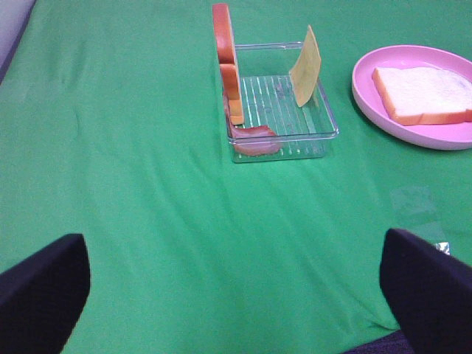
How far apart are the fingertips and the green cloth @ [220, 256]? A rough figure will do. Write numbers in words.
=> Two hundred sixty-eight millimetres
